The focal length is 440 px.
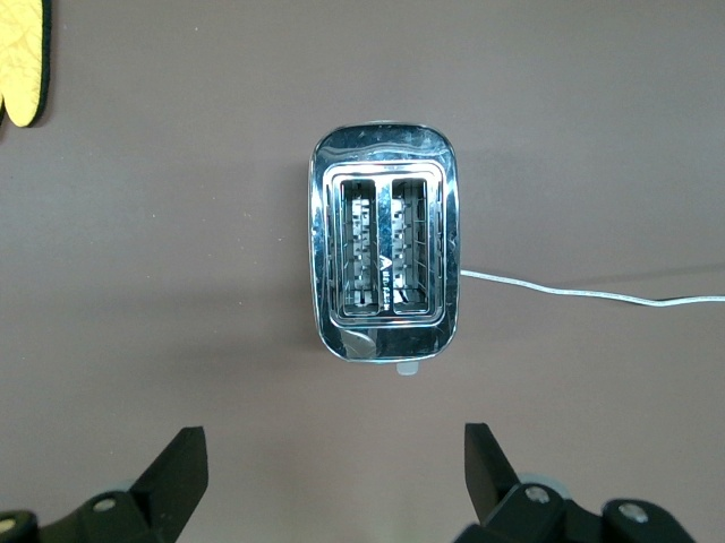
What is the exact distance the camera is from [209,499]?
65.5 centimetres

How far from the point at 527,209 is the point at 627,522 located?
56.5cm

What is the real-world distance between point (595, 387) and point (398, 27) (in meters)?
0.582

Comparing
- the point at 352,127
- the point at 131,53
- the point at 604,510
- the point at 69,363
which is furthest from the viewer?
the point at 69,363

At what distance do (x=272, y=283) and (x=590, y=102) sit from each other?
0.508 metres

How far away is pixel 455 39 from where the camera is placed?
1.933 ft

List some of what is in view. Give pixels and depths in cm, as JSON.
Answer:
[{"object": "toaster", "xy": [386, 258], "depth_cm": 45.8}]

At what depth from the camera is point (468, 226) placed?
61.5 cm

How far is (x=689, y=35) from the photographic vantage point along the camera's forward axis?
0.588m

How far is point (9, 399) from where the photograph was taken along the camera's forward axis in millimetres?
641

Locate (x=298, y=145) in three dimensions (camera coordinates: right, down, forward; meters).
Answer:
(-0.092, -0.177, 0.604)

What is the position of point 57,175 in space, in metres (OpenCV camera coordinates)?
(-0.432, -0.137, 0.609)

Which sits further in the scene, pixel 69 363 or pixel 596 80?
pixel 69 363

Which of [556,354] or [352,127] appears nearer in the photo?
[352,127]

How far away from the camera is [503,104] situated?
59.8 centimetres

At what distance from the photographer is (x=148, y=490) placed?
0.115m

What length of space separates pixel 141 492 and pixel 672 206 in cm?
71.5

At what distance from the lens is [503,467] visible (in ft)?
0.383
